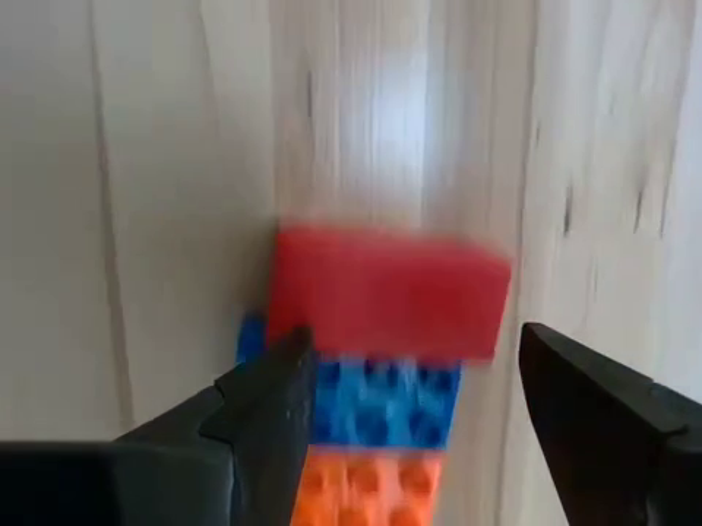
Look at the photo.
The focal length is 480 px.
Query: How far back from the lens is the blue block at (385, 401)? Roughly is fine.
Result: 13 centimetres, roughly.
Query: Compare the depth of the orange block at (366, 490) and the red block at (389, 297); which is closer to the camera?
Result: I'd say the red block.
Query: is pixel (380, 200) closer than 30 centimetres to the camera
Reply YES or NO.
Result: YES.
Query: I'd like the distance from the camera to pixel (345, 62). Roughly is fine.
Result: Its depth is about 13 centimetres.
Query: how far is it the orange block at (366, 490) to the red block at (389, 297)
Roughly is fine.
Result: Roughly 6 centimetres in a straight line.
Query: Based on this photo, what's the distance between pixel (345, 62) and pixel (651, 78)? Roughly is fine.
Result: About 10 centimetres.
